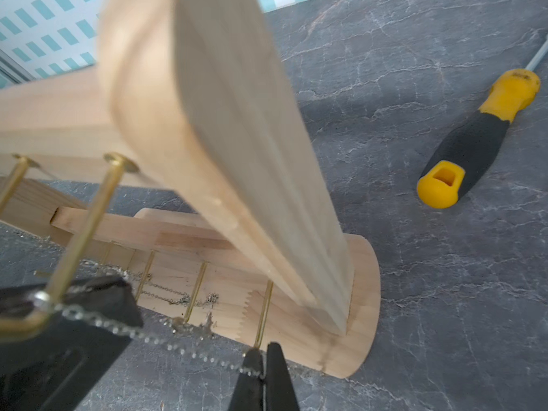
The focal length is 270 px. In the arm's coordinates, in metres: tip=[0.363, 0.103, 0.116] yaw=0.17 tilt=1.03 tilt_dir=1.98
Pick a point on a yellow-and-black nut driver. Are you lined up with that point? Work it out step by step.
Yellow-and-black nut driver: pixel (476, 137)
Going straight down, the gripper lands at: (322, 379)
Gap right in the picture ≈ 0.123 m
Gap up in the picture ≈ 0.129 m
Picture right, in the arm's axes = (cos(yaw), sin(yaw)) = (cos(0.17), sin(0.17)) = (0.986, 0.169)
Picture up, in the arm's axes = (-sin(yaw), cos(yaw)) = (-0.169, 0.986)
Move = gap right × picture right + gap up × picture up = 0.123 × (0.986, 0.169) + 0.129 × (-0.169, 0.986) = (0.099, 0.148) m
Goal = tip + move = (0.363, 0.103) + (0.099, 0.148) = (0.462, 0.251) m
Length of the move = √(0.099² + 0.148²) = 0.178 m
Lined up (within 0.02 m)? 0.178 ≥ 0.02, so no
